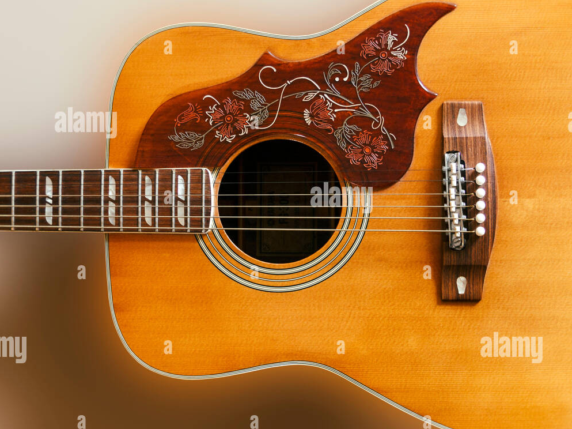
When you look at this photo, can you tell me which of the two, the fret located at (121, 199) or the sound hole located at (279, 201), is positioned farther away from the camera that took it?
The sound hole.
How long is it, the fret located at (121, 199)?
4.9cm.
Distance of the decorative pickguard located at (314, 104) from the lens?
35.9cm.
